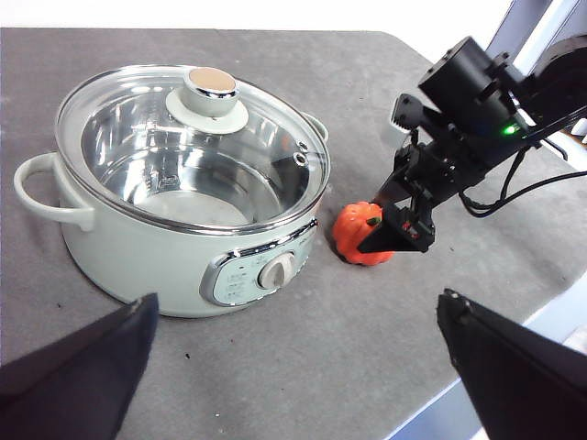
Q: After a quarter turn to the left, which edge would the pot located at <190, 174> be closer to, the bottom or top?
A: Bottom
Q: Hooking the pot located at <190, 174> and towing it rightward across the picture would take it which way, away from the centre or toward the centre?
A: Toward the centre
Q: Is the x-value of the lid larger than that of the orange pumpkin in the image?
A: No
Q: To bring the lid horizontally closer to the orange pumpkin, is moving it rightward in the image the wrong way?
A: No
